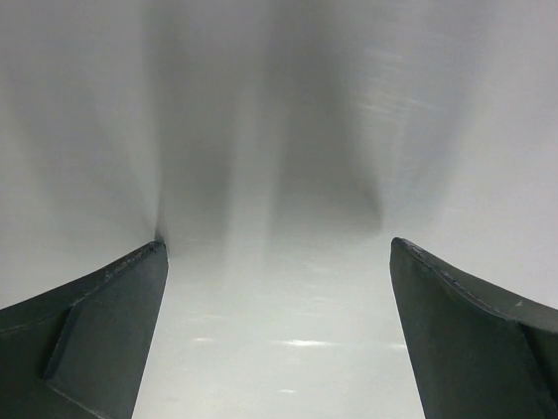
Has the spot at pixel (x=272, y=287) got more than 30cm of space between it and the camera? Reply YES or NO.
NO
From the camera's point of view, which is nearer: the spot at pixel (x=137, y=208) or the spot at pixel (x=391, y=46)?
the spot at pixel (x=391, y=46)
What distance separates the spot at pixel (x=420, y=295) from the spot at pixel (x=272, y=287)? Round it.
7cm
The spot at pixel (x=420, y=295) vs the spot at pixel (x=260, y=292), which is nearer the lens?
the spot at pixel (x=420, y=295)
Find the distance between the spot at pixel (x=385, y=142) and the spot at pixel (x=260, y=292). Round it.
8cm
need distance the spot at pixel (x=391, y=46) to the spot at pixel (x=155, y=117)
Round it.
8cm
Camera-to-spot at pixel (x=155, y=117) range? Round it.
12cm
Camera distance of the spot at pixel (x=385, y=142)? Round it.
14cm
